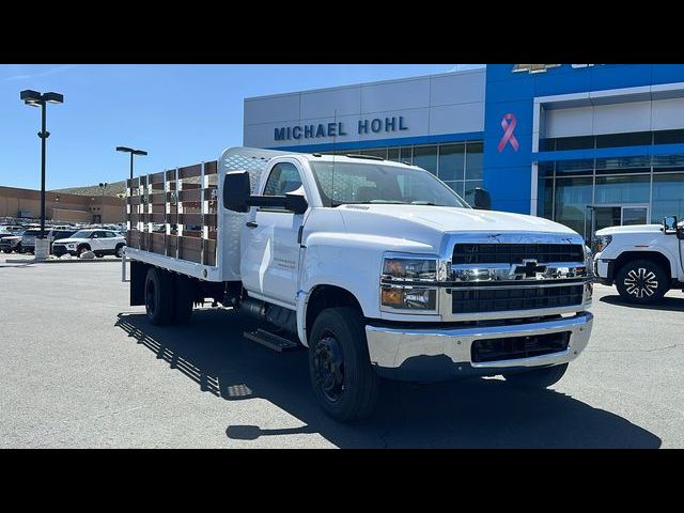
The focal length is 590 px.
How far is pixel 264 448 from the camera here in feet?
13.2

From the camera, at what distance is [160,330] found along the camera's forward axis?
27.8ft

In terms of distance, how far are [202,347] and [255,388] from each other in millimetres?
1998

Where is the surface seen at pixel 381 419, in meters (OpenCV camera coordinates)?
(0.31, 1.30, 4.70)

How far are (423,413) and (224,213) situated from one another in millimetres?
3083

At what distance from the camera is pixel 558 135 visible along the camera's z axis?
24.6m

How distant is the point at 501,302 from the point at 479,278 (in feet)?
0.95

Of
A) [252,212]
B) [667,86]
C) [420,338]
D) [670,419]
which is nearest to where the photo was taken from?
[420,338]

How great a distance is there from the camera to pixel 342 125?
2998 centimetres

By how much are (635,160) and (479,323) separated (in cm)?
2224

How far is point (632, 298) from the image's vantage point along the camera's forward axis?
1190 cm

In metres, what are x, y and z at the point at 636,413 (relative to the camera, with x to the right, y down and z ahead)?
(2.47, 1.31, 4.92)

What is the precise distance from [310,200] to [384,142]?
2429cm

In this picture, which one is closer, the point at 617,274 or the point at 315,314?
the point at 315,314

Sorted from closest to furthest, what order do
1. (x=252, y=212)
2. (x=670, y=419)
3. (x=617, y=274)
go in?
(x=670, y=419) → (x=252, y=212) → (x=617, y=274)

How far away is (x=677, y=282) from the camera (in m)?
11.2

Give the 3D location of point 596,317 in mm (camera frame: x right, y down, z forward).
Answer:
(4365, 1052, 10055)

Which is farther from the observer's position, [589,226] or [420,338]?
[589,226]

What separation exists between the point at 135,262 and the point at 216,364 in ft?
12.6

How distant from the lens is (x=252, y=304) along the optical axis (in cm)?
634

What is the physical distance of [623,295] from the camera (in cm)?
1198

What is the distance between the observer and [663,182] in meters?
23.0
